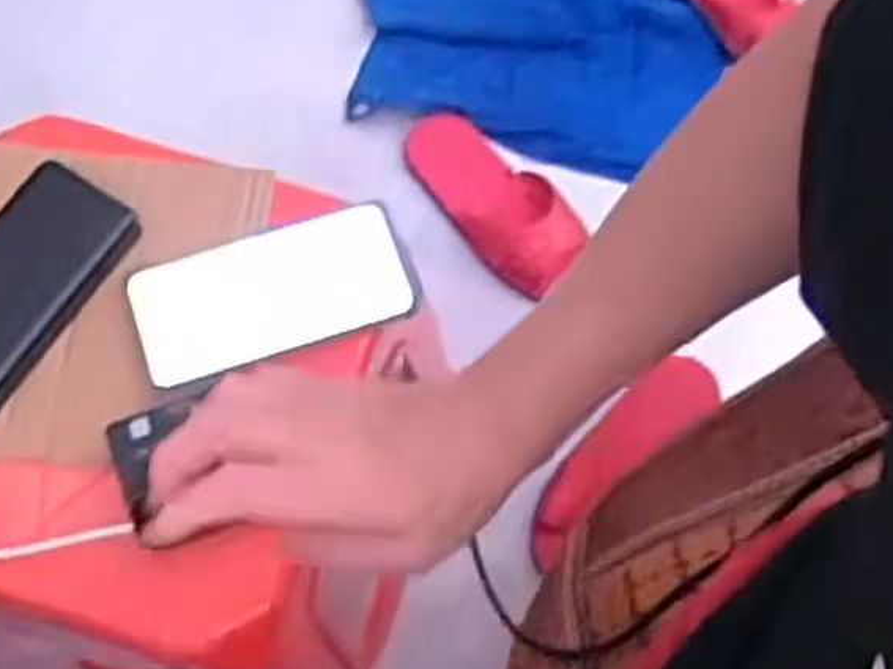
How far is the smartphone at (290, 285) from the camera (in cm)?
67.4
